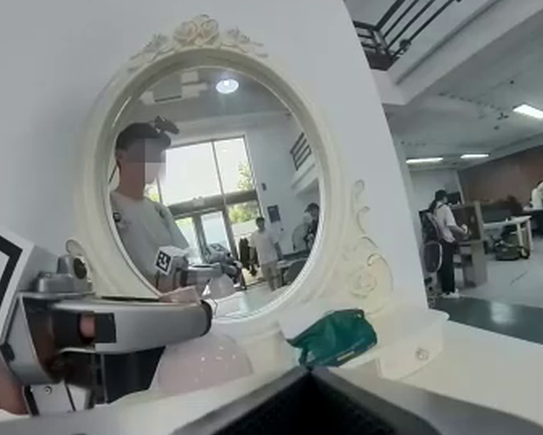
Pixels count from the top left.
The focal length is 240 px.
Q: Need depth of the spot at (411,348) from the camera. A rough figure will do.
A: 37 cm
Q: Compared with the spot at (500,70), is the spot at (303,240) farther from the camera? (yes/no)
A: No
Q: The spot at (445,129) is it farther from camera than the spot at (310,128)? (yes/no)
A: Yes
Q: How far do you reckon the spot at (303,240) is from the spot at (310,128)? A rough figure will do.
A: 25 cm
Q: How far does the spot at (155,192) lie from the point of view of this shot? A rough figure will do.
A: 48 cm
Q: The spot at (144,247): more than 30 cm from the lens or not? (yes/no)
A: Yes
